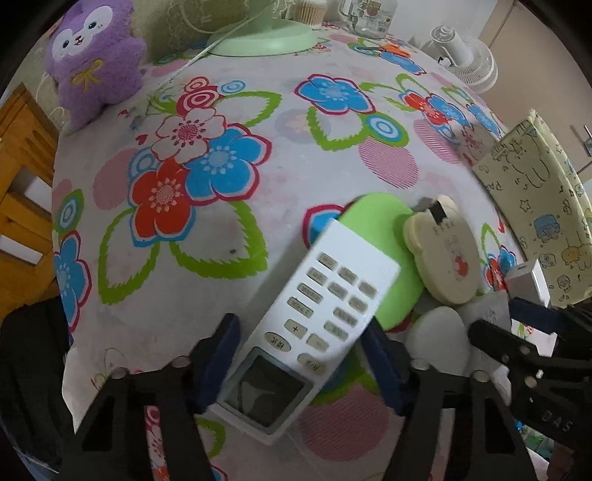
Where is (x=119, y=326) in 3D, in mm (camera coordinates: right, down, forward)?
(-121, 46, 113)

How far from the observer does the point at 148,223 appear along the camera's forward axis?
0.14m

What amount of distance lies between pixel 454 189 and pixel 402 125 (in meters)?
0.08

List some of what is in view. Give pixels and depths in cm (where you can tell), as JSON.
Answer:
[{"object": "white remote control", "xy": [306, 318], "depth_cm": 10.1}, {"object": "purple plush toy", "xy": [92, 62]}, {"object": "white fan", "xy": [466, 55]}, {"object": "glass jar", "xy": [370, 18]}, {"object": "wooden chair", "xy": [20, 163]}]

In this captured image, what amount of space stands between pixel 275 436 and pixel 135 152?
236mm

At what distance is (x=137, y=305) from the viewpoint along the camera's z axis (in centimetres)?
11.9

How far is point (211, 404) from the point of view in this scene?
67 millimetres

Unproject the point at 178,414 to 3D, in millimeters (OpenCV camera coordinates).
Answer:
(-35, 46, 48)

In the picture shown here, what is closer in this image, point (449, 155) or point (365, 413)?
point (365, 413)

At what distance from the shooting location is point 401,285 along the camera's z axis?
13.2 cm

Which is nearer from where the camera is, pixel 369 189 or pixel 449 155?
pixel 369 189

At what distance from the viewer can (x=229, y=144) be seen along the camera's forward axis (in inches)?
6.21

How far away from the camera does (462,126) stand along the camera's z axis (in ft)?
0.68

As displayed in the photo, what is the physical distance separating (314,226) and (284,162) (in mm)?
55

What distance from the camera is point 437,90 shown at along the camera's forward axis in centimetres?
23.0

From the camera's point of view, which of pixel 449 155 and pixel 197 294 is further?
pixel 449 155

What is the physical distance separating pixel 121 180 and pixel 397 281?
228 millimetres

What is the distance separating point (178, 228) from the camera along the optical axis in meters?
0.14
